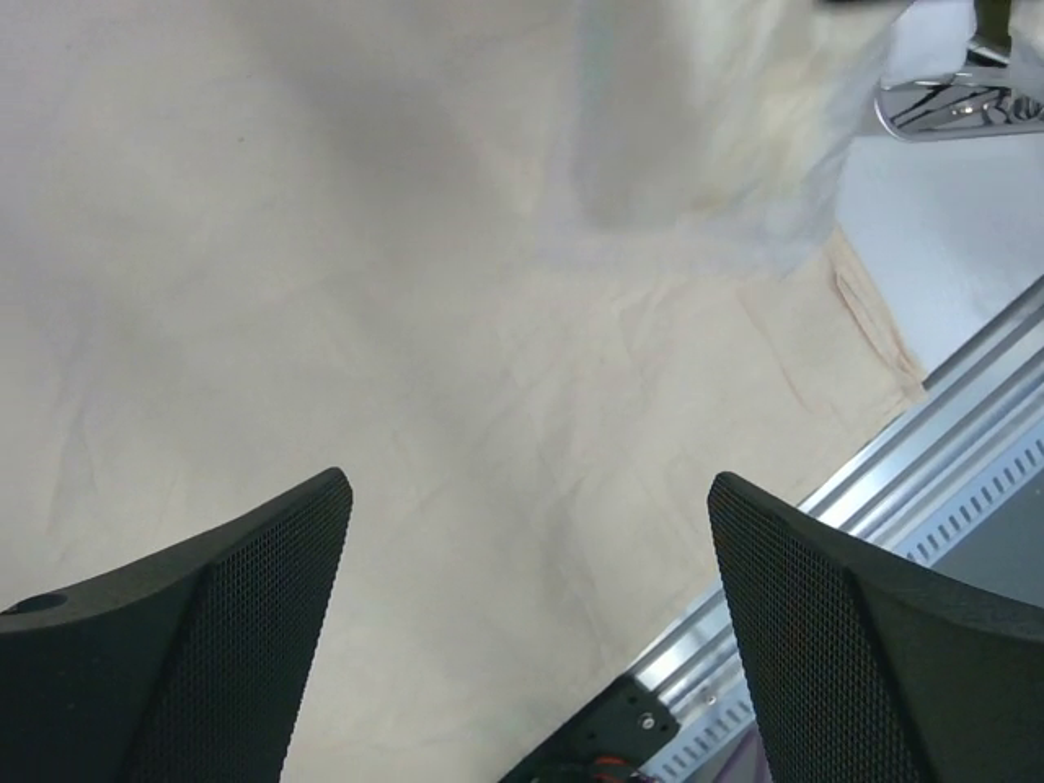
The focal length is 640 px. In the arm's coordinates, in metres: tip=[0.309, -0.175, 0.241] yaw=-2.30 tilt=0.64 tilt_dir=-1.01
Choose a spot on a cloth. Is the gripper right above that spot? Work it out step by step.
Cloth: at (278, 276)
Going straight down, the gripper lands at: (451, 333)
Gap right in the image ≈ -0.092 m
Gap up in the image ≈ 0.033 m
Image right, in the arm's axes = (cos(yaw), sin(yaw)) = (cos(-2.30), sin(-2.30)) = (-0.666, -0.746)
Image up, in the arm's axes = (-sin(yaw), cos(yaw)) = (0.746, -0.666)
Move = gap right * image right + gap up * image up = -0.092 * (-0.666, -0.746) + 0.033 * (0.746, -0.666) = (0.086, 0.047) m
Goal = tip + move = (0.309, -0.175) + (0.086, 0.047) = (0.395, -0.128) m
Distance to move = sqrt(0.086^2 + 0.047^2) = 0.098 m
Lined up (within 0.02 m)? 0.098 >= 0.02, so no
